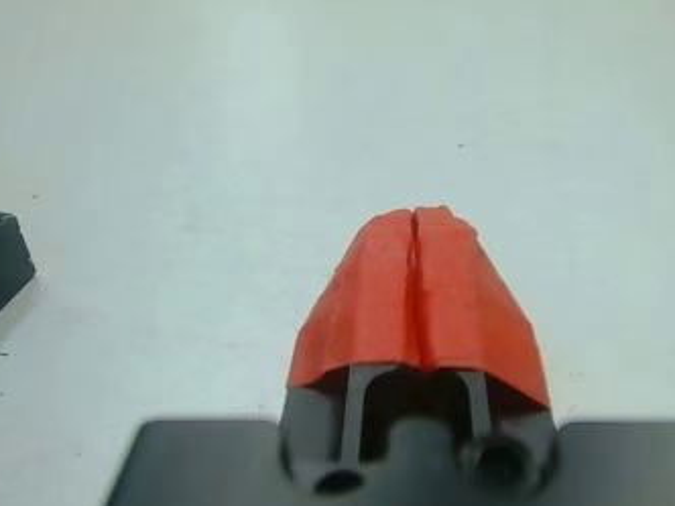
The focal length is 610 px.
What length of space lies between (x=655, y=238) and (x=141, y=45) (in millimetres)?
292

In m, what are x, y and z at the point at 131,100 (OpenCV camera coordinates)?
(-0.095, -0.070, 0.298)

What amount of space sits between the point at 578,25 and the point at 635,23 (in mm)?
43

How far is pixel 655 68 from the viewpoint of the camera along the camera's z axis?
34.3 centimetres

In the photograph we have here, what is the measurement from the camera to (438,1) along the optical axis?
1.463 ft

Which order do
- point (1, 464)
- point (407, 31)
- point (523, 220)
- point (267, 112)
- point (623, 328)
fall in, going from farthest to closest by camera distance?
1. point (407, 31)
2. point (267, 112)
3. point (523, 220)
4. point (623, 328)
5. point (1, 464)

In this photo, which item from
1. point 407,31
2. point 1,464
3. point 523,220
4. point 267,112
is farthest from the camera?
point 407,31

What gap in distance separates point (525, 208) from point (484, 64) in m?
0.157

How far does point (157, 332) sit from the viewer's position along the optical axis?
16.8 centimetres

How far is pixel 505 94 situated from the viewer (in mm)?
310

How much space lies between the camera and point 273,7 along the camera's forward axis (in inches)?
16.79

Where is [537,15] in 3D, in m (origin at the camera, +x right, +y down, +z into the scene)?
(0.143, -0.170, 0.426)

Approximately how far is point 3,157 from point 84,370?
0.434 ft

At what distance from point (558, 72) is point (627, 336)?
0.729 feet

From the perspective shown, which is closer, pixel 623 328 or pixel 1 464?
pixel 1 464

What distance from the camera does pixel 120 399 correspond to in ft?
0.488

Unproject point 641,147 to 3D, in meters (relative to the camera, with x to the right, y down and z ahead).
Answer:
(0.136, -0.048, 0.260)

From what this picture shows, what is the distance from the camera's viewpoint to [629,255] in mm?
193

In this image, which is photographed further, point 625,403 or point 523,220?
point 523,220

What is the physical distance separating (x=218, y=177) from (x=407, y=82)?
13.2 cm

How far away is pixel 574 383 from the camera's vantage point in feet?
0.480

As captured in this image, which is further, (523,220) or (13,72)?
(13,72)

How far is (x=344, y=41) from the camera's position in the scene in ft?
1.221
